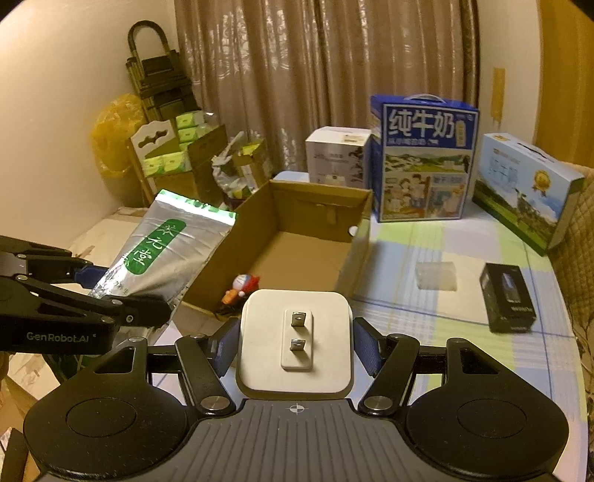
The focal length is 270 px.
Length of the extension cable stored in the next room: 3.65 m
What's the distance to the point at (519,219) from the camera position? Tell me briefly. The camera is separated from the point at (519,219) by 20 inches.
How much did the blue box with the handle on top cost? Can't tell from a photo
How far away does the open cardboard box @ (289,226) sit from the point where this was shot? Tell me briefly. The camera is separated from the open cardboard box @ (289,226) by 24 inches.
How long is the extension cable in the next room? The extension cable is 3.65 m long.
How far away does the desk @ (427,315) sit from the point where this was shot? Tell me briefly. Along the camera's viewing axis, the desk @ (427,315) is 16 inches out.
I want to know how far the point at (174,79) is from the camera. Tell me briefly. The point at (174,79) sits 61 inches from the camera.
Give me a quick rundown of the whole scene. A black two-jaw gripper is holding a white object with two metal prongs in front of a table with a checked cloth. Several boxes sit on the table, including an open one, and another black robot arm at the left is by a silver and green packet. Brown curtains hang in the background.
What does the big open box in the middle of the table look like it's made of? Brown cardboard
